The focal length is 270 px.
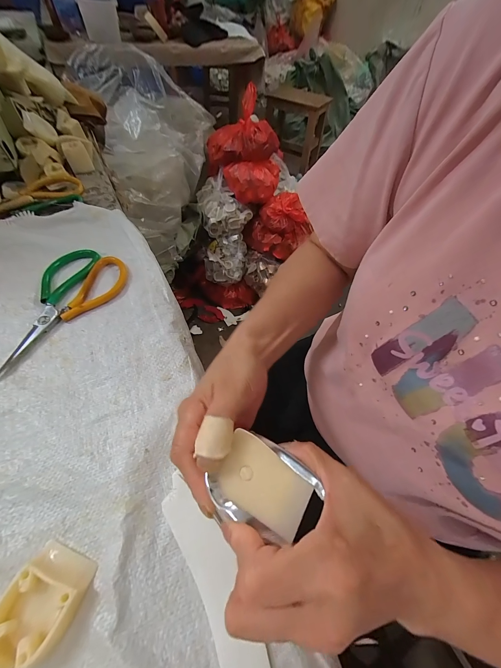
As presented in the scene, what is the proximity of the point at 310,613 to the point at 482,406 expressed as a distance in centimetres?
14.9

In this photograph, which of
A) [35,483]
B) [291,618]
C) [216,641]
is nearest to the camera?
[291,618]

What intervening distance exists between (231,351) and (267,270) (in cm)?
97.2

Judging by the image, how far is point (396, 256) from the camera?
19.9 cm

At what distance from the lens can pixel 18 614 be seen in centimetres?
18.5

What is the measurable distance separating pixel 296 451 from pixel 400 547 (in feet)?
0.229

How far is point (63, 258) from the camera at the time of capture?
0.364 m

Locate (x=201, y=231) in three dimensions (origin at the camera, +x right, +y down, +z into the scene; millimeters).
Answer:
(-208, -440, 1135)

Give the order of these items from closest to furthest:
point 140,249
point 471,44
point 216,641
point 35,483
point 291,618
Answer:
point 291,618 < point 471,44 < point 216,641 < point 35,483 < point 140,249

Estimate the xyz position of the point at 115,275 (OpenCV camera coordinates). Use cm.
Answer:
(-18.6, -8.0, 36.7)

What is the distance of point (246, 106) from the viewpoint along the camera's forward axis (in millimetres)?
979

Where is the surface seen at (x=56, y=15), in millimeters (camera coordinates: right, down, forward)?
(-645, -1056, 880)

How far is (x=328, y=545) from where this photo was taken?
12.7 centimetres

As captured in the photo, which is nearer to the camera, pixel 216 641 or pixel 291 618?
pixel 291 618

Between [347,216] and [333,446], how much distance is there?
9.56 inches

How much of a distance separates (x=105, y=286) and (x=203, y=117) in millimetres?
1093

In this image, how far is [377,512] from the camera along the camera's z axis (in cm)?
15.0

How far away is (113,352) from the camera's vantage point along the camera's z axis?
30.7 cm

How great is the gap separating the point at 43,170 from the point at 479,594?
71.2 cm

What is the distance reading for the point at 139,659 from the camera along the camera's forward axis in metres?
0.179

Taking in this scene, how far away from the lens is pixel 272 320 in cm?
26.3

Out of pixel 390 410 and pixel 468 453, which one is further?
pixel 390 410

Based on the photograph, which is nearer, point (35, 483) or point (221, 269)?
point (35, 483)
